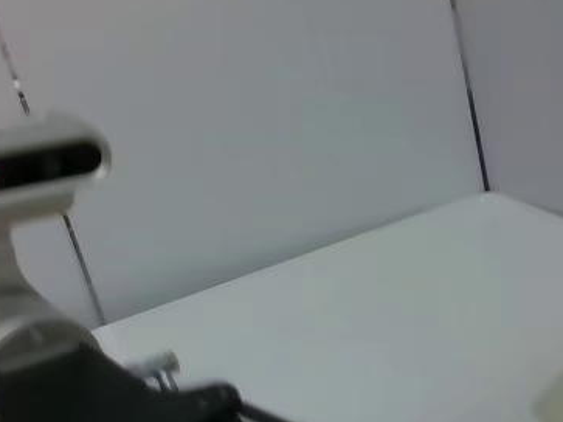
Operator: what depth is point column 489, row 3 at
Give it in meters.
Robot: That's 0.860 m.
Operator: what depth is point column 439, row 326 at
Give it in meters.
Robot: That's 0.713 m.
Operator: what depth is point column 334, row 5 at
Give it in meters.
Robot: That's 0.888 m.
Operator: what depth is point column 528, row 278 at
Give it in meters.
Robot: That's 0.752 m.
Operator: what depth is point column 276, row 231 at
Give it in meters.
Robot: That's 0.947 m.
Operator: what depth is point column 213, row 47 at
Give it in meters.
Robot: That's 0.872 m.
